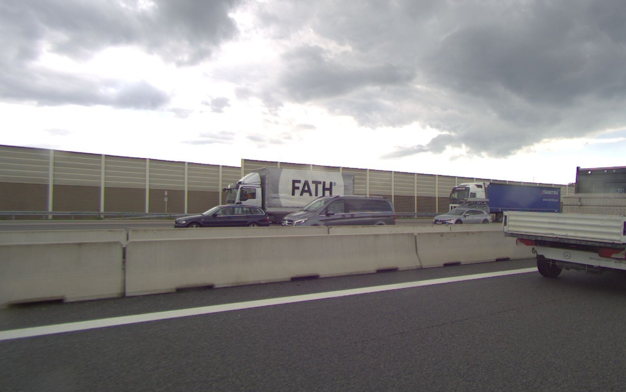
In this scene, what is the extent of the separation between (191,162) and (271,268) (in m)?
37.6

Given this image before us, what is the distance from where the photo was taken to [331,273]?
7214 mm

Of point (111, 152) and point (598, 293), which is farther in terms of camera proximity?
point (111, 152)

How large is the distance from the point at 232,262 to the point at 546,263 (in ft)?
16.1

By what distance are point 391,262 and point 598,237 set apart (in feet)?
12.7

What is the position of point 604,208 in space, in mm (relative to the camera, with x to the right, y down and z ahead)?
(4774, 201, 5803)

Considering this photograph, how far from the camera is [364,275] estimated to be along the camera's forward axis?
23.9 feet

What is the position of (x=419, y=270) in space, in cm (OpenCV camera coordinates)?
(229, 154, 773)

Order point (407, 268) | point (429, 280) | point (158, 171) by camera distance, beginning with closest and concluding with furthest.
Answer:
point (429, 280) < point (407, 268) < point (158, 171)

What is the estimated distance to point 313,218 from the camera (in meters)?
14.4

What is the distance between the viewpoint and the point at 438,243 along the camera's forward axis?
8.86 metres

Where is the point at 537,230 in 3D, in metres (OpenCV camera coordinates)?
(3.02, 0.45, 4.78)

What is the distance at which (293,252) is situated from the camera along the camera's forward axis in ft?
23.0

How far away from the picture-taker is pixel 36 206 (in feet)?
108

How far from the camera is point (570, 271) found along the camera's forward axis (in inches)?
188

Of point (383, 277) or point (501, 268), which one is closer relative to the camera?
point (501, 268)

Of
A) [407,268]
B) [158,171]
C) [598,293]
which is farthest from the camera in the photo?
[158,171]

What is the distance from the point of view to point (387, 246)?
8128mm

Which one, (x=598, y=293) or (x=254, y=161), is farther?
(x=254, y=161)

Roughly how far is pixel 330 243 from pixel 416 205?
43985 mm

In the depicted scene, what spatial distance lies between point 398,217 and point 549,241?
1197 centimetres

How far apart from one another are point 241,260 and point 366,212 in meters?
9.73

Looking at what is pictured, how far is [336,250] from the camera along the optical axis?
7.47 m
